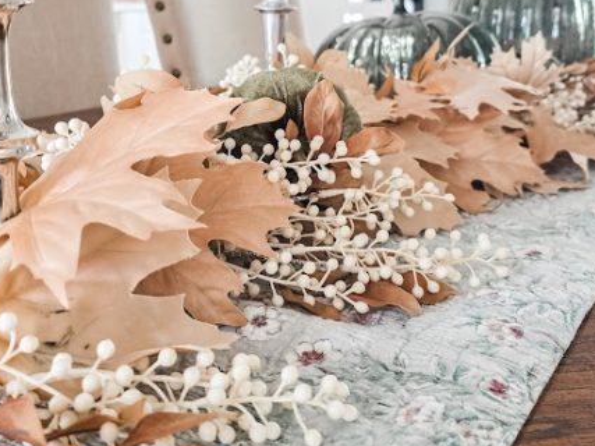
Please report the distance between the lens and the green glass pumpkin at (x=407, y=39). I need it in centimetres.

I'd estimate 109.0 cm.

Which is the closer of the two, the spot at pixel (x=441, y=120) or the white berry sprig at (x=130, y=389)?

The white berry sprig at (x=130, y=389) is closest.

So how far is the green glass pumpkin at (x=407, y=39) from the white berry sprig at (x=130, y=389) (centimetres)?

Estimated: 70.3 cm.

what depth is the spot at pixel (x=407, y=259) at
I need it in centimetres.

Approximately 63.6 cm.

